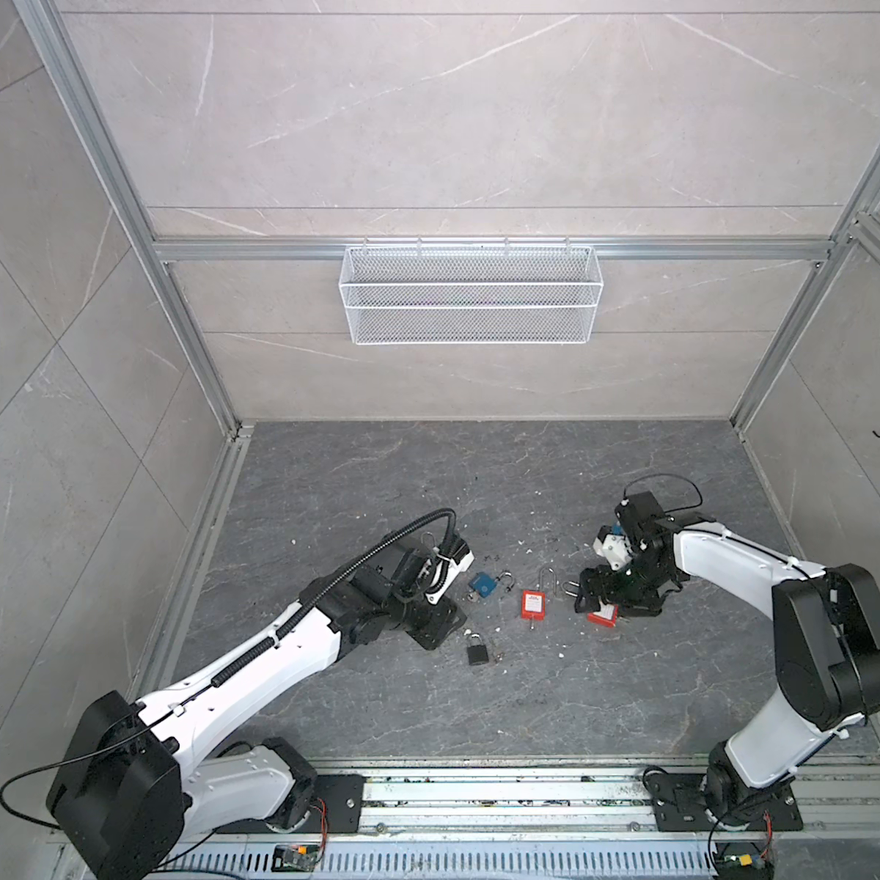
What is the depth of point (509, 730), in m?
0.817
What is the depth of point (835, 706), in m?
0.464
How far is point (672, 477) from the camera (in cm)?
114.2
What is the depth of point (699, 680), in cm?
87.0
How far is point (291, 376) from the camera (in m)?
1.182
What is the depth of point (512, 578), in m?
0.976
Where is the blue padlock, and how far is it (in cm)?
(484, 583), 97.1 cm
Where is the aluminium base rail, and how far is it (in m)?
(567, 819), 0.745 m
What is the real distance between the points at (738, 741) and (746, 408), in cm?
81.1
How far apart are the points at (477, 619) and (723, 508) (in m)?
0.558
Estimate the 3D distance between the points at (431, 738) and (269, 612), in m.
0.357
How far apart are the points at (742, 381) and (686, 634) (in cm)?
60.8
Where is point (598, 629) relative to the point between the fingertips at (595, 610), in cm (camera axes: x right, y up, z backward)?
0.4, -3.3, -0.3
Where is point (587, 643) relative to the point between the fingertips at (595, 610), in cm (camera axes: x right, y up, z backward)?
-1.6, -5.3, 1.0
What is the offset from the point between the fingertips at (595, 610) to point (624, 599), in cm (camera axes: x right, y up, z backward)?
2.1, 4.2, 9.3
